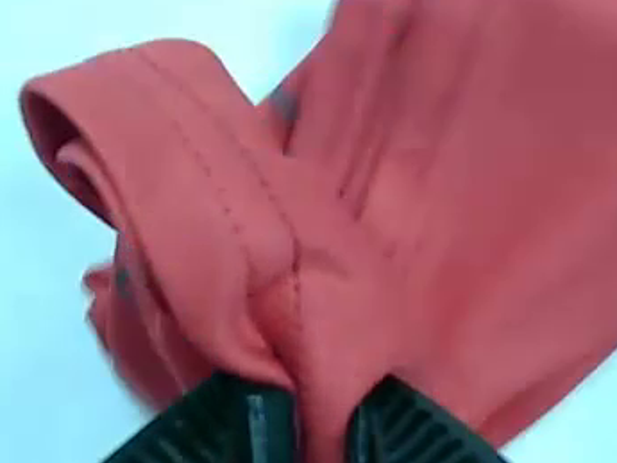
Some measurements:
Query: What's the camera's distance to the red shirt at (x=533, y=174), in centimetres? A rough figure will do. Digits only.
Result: 19
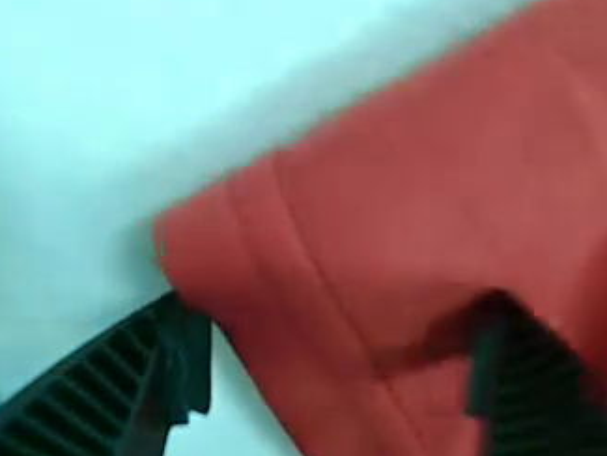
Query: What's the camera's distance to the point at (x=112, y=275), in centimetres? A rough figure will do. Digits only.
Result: 12
